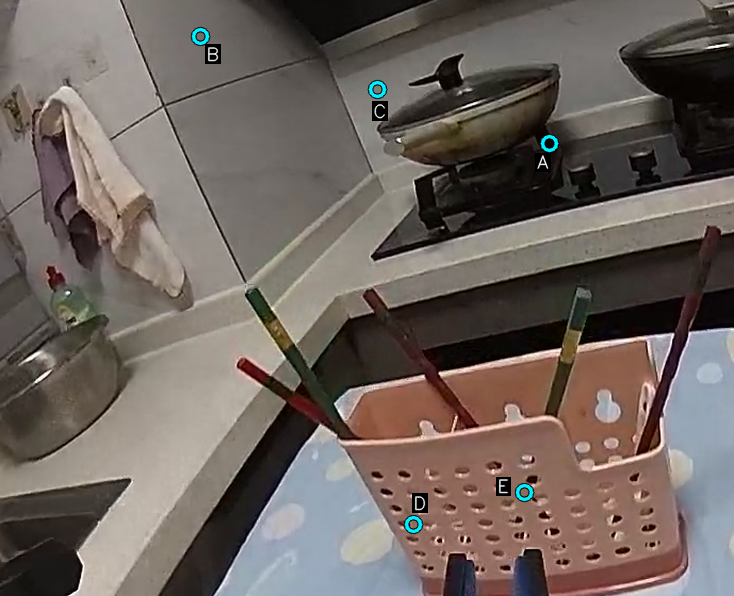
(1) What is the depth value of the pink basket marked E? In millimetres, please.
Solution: Roughly 347 millimeters from the viewpoint.
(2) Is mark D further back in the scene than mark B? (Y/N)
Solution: N.
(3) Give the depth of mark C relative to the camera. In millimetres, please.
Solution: It's roughly 1397 millimeters from the lens.
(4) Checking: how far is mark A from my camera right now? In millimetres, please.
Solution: Maybe 1133 millimeters.
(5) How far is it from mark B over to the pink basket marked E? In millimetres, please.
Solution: That's roughly 942 millimeters.
